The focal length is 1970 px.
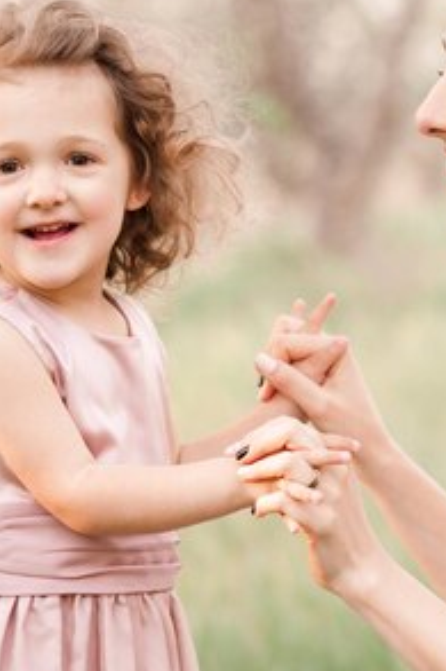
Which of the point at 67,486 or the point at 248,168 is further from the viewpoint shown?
the point at 248,168

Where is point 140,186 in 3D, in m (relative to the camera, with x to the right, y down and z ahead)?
(-0.12, -0.22, 2.86)

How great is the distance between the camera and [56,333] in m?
2.62

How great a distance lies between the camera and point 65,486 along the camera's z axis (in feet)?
8.21

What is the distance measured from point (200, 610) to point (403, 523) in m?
2.37

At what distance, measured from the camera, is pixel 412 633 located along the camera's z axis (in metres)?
2.35

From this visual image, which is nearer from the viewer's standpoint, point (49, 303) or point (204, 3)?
point (49, 303)

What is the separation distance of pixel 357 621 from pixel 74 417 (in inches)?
99.7

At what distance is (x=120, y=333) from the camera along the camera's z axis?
9.06 ft

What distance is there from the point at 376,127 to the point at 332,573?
11.6 m

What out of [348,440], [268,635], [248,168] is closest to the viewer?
[348,440]

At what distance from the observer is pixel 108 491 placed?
2.49 m

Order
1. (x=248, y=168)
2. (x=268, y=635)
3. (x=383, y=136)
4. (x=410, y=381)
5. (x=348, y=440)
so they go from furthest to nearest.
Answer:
(x=383, y=136), (x=410, y=381), (x=268, y=635), (x=248, y=168), (x=348, y=440)

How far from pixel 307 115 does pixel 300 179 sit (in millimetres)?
666

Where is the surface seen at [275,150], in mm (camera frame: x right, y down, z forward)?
(395, -1392, 14816)

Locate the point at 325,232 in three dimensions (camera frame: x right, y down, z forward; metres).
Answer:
(0.73, -0.73, 14.03)

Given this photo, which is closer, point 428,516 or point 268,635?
point 428,516

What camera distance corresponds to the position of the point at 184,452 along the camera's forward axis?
2.83 m

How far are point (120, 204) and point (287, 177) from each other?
39.7 feet

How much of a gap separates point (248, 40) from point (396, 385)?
5.60m

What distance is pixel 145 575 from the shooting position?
2.64 m

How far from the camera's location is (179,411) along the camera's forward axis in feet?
26.4

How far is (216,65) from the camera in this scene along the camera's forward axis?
3.01 m
